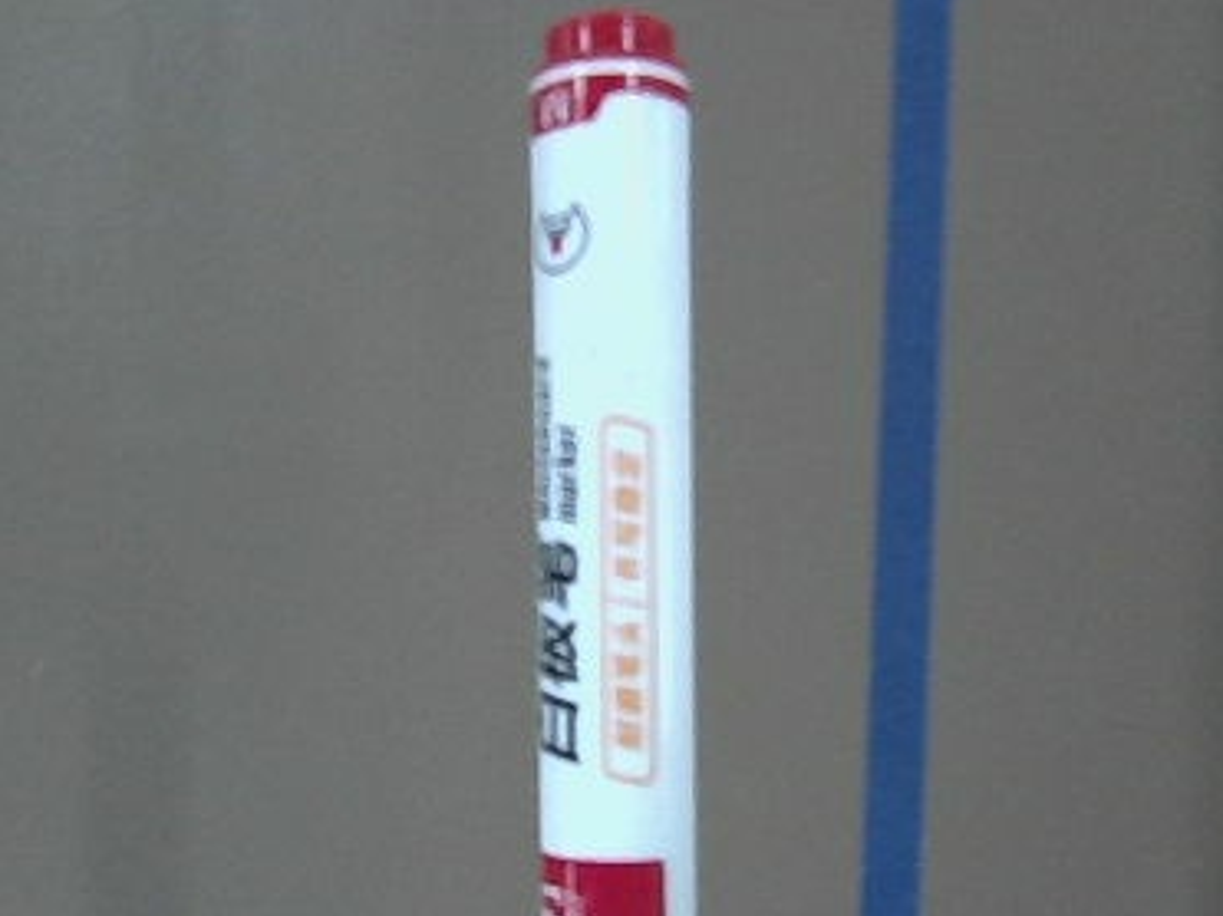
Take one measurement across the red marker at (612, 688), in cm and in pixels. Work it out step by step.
True size: about 1.3 cm
Opposite edges: (543, 690), (695, 687)
Apparent size = sqrt((695 - 543)^2 + (690 - 687)^2) = 152 px
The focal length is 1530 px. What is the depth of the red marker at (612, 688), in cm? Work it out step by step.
Depth = focal length * true size / apparent size = 1530 * 1.3 / 152 = 13.1 cm
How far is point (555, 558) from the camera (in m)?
0.131
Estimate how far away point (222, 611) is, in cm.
30.5
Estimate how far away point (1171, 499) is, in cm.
26.3
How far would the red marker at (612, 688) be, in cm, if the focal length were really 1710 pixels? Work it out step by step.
Depth = focal length * true size / apparent size = 1710 * 1.3 / 152 = 14.6 cm
